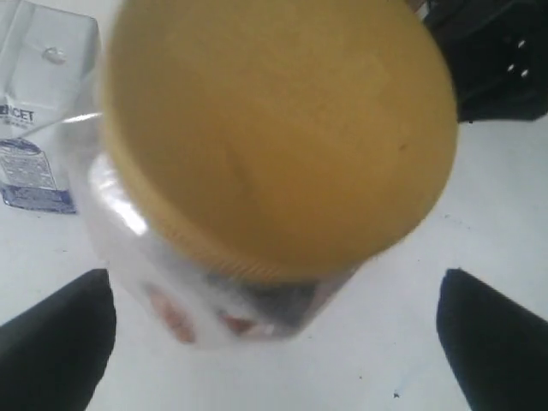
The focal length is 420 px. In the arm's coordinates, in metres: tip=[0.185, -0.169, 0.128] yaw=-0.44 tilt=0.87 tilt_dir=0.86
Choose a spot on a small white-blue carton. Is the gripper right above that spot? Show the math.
Small white-blue carton: pixel (35, 145)
Going straight down, the gripper lands at: (206, 345)
Offset right in the picture ≈ -0.082 m
Offset up in the picture ≈ 0.060 m
Picture right, in the arm's axes = (cos(yaw), sin(yaw)) = (cos(-0.44), sin(-0.44)) = (0.905, -0.426)
Picture up, in the arm's axes = (-sin(yaw), cos(yaw)) = (0.426, 0.905)
Move = offset right × picture right + offset up × picture up = -0.082 × (0.905, -0.426) + 0.060 × (0.426, 0.905) = (-0.049, 0.089) m
Goal = tip + move = (0.185, -0.169) + (-0.049, 0.089) = (0.136, -0.080) m
Distance to move = √((-0.049)² + 0.089²) = 0.102 m
Lined up (within 0.02 m)? 0.102 ≥ 0.02, so no
